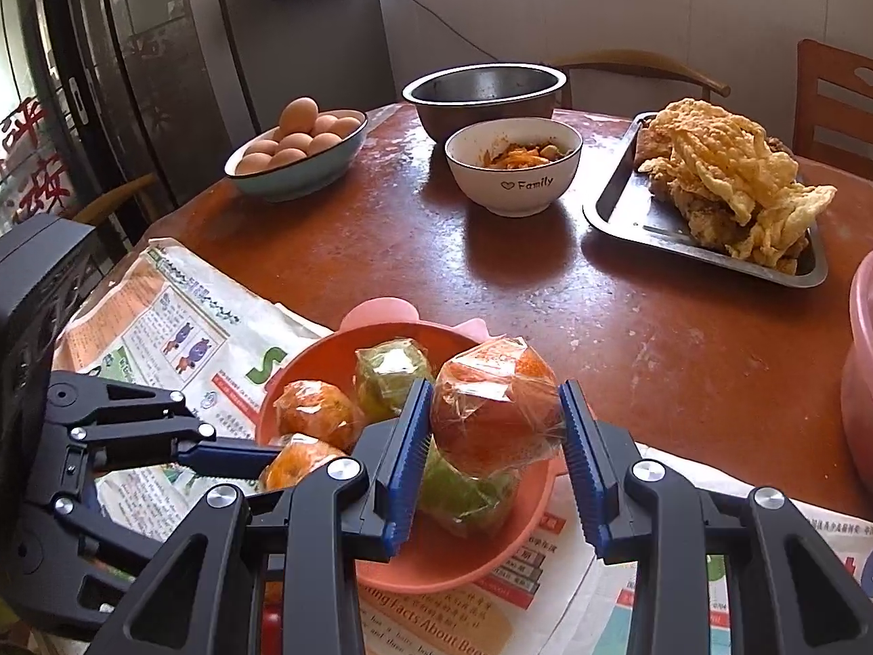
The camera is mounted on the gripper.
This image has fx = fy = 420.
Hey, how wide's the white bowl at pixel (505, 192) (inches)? 3.9 in.
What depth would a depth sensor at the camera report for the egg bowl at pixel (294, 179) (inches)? 15.3 in.
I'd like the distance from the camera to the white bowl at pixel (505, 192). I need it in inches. 12.0 in.
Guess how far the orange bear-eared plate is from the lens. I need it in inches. 5.7 in.
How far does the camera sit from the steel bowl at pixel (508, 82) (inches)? 19.6 in.
